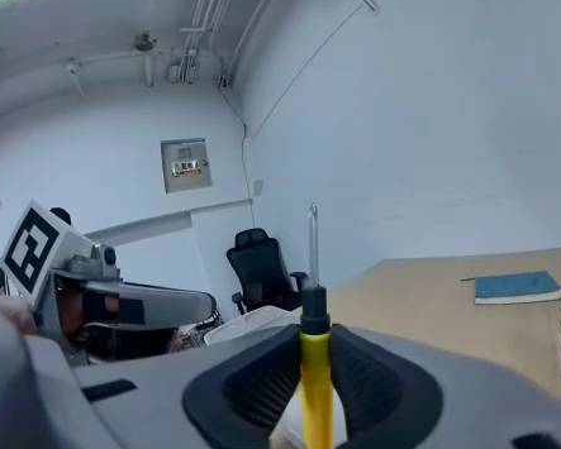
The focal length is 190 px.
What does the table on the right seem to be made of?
It seems to be made of light-coloured wood or a wood-look board.

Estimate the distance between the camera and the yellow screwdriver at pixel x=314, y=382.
It's 0.3 feet away.

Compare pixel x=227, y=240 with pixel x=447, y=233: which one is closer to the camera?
Should be pixel x=447, y=233.

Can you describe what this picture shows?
A gripper with black ribbed fingers holds a tool upright in a white-walled room, with a table to the right, an office chair in the background and a black-and-white square marker on a device at the left.

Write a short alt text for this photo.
Gripper holding a tool upright indoors

